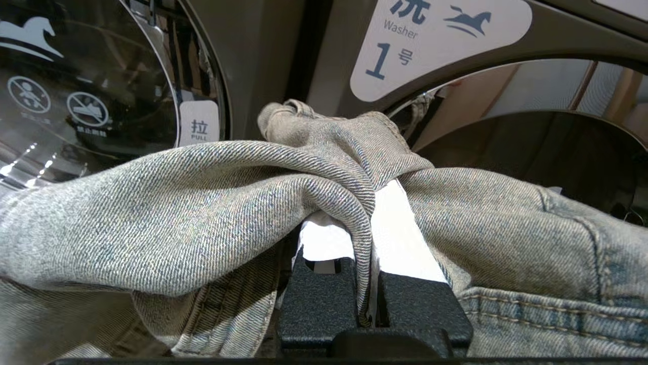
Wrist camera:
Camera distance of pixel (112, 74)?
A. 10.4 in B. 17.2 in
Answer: B. 17.2 in
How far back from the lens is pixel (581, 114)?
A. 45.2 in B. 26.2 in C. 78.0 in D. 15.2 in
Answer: D. 15.2 in
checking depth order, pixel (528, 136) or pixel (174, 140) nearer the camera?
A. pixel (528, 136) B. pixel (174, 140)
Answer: A. pixel (528, 136)
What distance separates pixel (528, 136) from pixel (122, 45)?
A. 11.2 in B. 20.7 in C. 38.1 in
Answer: B. 20.7 in
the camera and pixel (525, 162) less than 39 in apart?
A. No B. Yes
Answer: B. Yes
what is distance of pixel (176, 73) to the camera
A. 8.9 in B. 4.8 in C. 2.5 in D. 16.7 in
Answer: D. 16.7 in
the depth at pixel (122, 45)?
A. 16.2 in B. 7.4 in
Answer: A. 16.2 in
